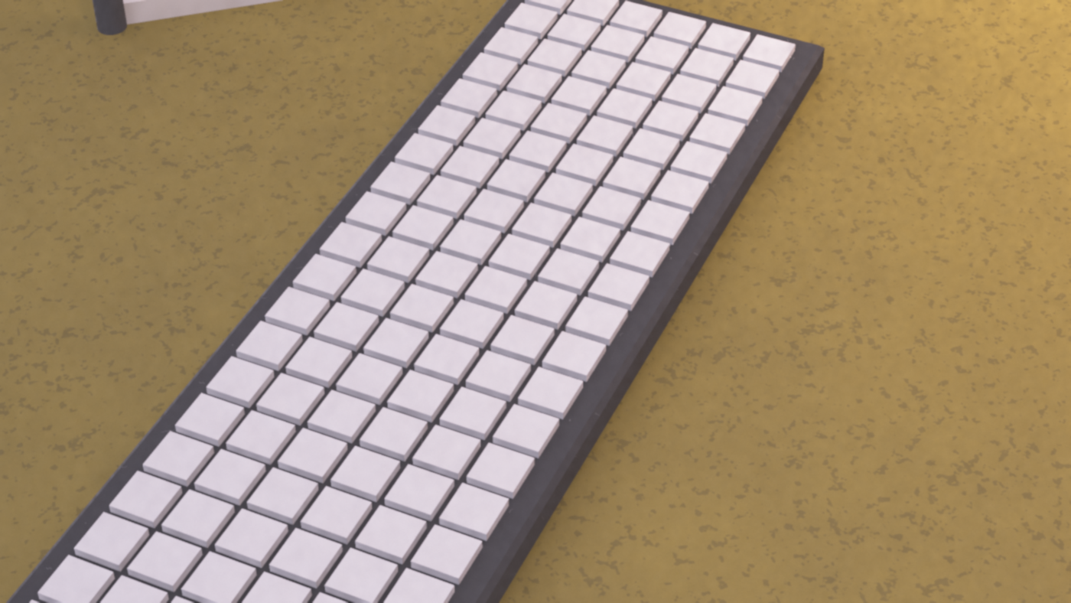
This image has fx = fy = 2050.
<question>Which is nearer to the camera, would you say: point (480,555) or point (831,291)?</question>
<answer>point (480,555)</answer>
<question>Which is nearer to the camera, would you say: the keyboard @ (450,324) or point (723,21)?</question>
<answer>keyboard @ (450,324)</answer>
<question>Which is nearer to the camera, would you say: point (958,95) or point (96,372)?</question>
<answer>point (96,372)</answer>
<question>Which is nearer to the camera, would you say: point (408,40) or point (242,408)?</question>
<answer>point (242,408)</answer>
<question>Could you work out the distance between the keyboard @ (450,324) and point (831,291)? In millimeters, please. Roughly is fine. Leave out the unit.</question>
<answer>140</answer>
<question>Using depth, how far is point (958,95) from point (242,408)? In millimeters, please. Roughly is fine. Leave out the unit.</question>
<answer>326</answer>
